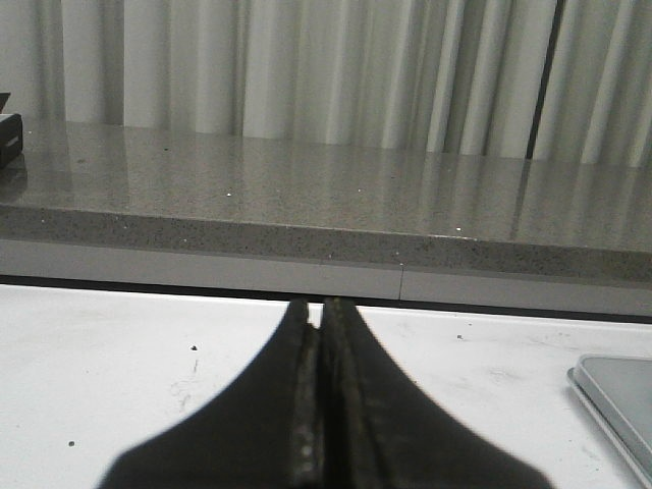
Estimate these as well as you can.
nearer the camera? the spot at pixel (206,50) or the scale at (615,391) the scale at (615,391)
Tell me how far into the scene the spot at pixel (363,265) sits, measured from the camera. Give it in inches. around 23.1 in
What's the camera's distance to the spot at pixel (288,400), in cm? around 7.4 cm
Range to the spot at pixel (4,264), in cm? around 58.7 cm
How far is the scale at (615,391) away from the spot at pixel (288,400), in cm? around 43.1 cm
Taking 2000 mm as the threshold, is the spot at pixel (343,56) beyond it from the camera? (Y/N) N
